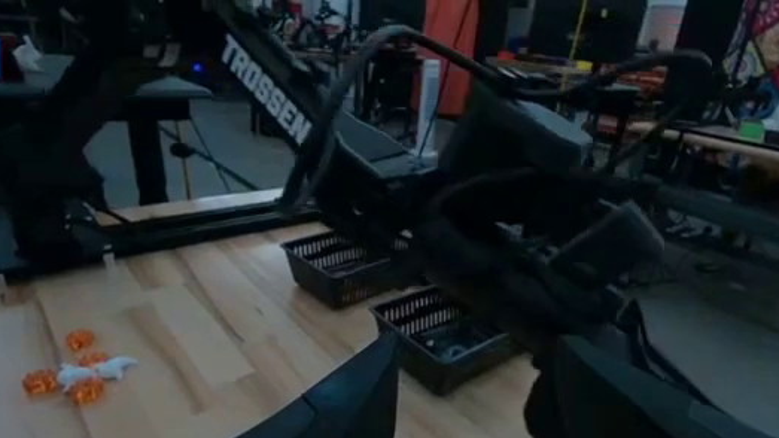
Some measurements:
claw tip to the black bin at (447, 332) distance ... 0.444 m
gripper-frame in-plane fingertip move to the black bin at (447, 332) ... 0.007 m to the right and 0.204 m down
